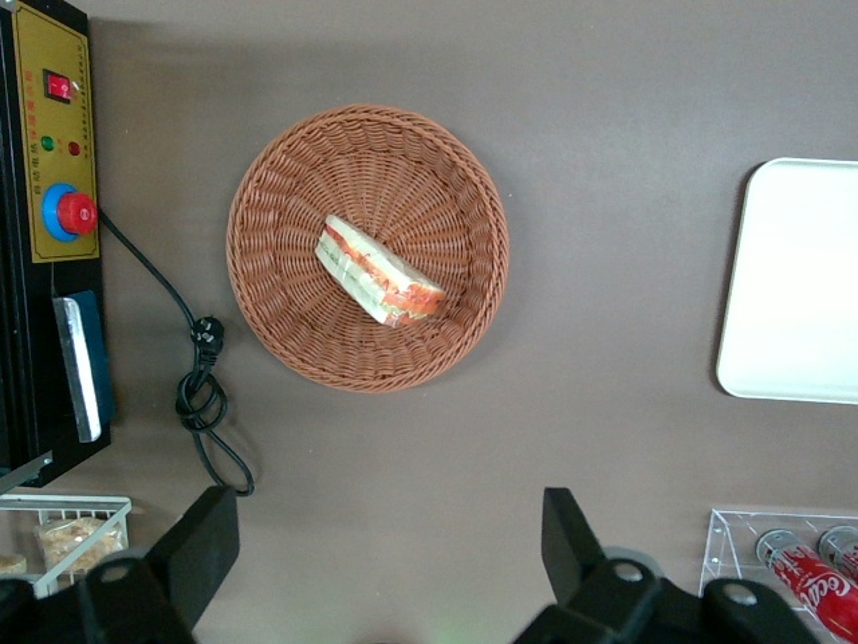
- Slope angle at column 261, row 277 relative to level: 53 deg
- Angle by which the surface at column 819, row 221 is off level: 1 deg
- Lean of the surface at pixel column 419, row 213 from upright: 86 deg
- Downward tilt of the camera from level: 79 deg
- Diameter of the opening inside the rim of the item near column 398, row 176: 0.276 m
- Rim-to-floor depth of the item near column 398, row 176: 0.043 m
